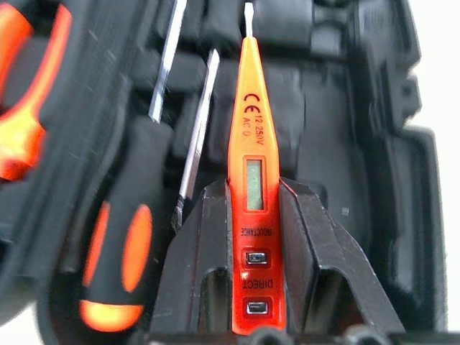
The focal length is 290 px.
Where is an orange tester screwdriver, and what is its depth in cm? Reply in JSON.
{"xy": [249, 144], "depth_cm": 9.3}
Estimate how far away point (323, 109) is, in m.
0.14
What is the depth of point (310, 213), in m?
0.07
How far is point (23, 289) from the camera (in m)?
0.10
